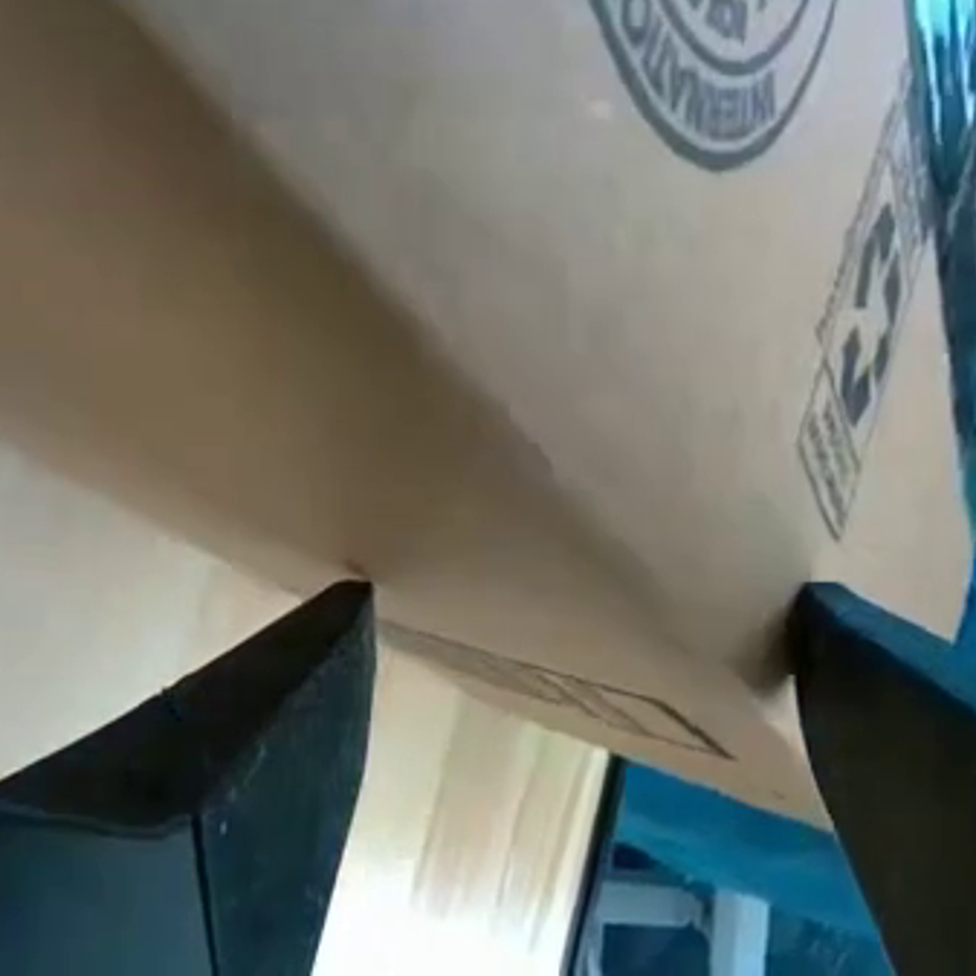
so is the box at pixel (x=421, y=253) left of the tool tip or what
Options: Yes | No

Yes

